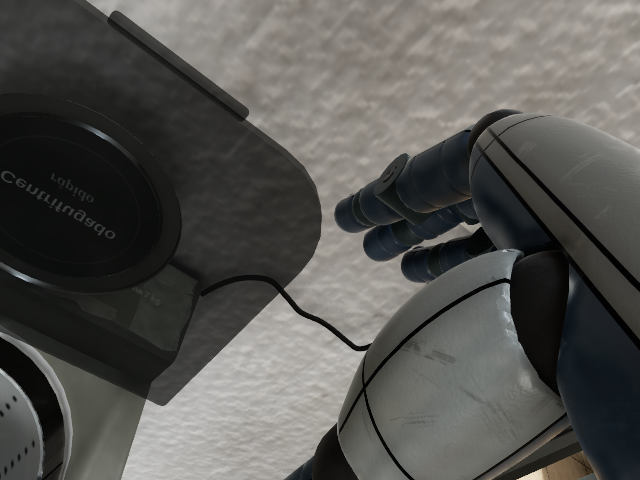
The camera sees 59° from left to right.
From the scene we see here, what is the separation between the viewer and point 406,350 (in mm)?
87

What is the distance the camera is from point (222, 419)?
801mm

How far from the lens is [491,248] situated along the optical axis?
172 mm

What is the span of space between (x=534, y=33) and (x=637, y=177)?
16.57 inches

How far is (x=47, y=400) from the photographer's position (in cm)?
78.2

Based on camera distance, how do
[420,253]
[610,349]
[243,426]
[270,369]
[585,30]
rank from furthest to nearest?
[243,426] → [270,369] → [585,30] → [420,253] → [610,349]

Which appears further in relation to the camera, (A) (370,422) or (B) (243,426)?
(B) (243,426)

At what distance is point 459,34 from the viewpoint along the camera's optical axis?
456mm

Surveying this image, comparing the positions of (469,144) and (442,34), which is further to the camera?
(442,34)

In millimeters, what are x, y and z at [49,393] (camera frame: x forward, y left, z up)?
(771, 370, -210)

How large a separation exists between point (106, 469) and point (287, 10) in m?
0.425

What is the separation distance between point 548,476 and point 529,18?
2.744m

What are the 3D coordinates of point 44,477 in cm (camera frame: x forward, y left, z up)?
(70.6, 34.5, -29.8)

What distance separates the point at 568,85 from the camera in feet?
1.562

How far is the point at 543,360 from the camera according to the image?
0.077 meters

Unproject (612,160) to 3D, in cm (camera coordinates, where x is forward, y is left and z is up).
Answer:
(8.8, -4.6, 1.2)

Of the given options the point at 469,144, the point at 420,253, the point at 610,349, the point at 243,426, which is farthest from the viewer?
the point at 243,426

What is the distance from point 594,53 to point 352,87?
0.652 ft

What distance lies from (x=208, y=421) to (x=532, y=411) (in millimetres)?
788

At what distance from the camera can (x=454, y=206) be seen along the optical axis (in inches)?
7.11

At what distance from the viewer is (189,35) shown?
469 millimetres

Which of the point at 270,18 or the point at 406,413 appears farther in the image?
the point at 270,18

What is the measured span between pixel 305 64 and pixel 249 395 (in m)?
0.466
